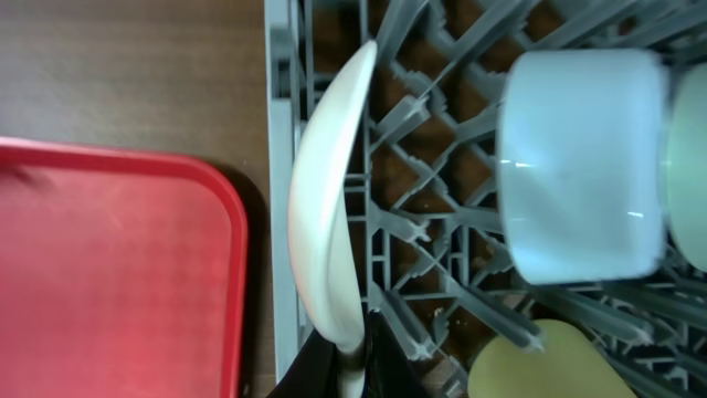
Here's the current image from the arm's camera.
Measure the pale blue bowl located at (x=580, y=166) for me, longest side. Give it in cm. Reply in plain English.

At its longest, the pale blue bowl located at (x=580, y=166) measures roughly 10.2 centimeters.

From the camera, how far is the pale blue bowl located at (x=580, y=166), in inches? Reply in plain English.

The pale blue bowl located at (x=580, y=166) lies at roughly 5.5 inches from the camera.

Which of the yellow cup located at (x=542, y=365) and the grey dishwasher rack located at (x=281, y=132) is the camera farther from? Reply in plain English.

Checking the yellow cup located at (x=542, y=365) against the grey dishwasher rack located at (x=281, y=132), the farther from the camera turns out to be the yellow cup.

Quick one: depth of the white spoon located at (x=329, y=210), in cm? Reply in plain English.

In this image, the depth of the white spoon located at (x=329, y=210) is roughly 7.4 centimeters.

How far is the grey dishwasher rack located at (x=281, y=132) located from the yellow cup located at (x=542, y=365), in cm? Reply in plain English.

The direct distance between the grey dishwasher rack located at (x=281, y=132) and the yellow cup located at (x=542, y=365) works out to 16.8 centimeters.

